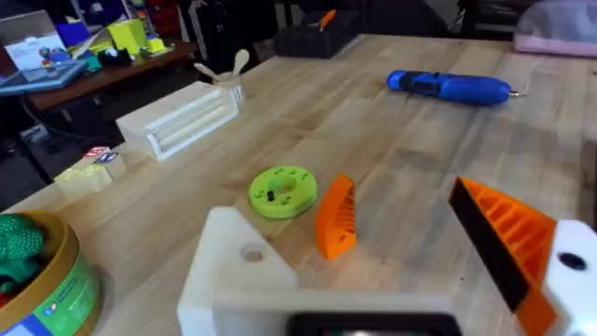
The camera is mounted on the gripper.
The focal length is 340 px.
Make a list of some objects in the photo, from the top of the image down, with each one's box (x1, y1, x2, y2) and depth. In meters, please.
1. black case: [274, 10, 361, 58], 0.869 m
2. yellow box: [108, 19, 147, 55], 1.518 m
3. yellow box: [147, 37, 165, 53], 1.567 m
4. wooden spoon: [229, 49, 250, 80], 0.681 m
5. blue electric screwdriver: [387, 70, 521, 105], 0.559 m
6. clear plastic container: [214, 72, 244, 106], 0.688 m
7. white wooden box: [117, 81, 239, 161], 0.588 m
8. green round disc: [248, 166, 317, 218], 0.463 m
9. orange plastic part: [316, 175, 356, 259], 0.355 m
10. orange plastic part: [458, 177, 557, 336], 0.103 m
11. wooden bowl: [0, 211, 102, 336], 0.292 m
12. green textured toy: [0, 214, 44, 293], 0.314 m

